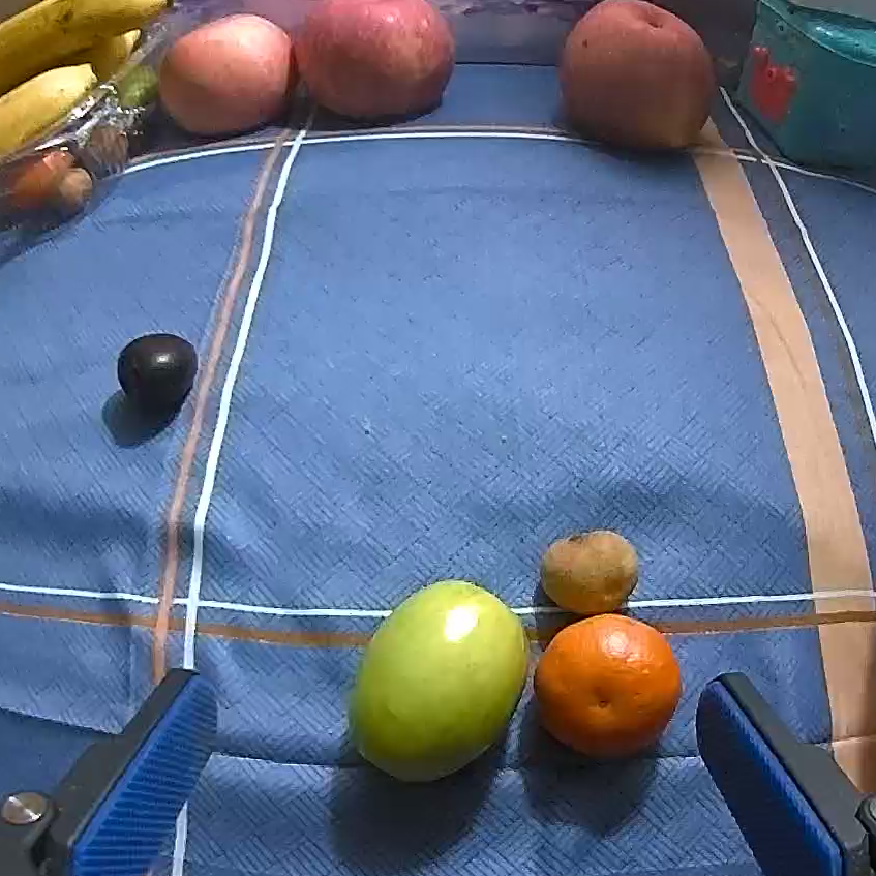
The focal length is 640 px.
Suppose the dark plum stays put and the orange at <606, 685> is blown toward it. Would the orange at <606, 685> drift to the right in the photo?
no

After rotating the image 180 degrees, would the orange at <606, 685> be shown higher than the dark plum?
yes

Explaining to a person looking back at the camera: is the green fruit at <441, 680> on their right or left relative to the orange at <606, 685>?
right

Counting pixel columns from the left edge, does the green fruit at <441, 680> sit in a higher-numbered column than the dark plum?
yes

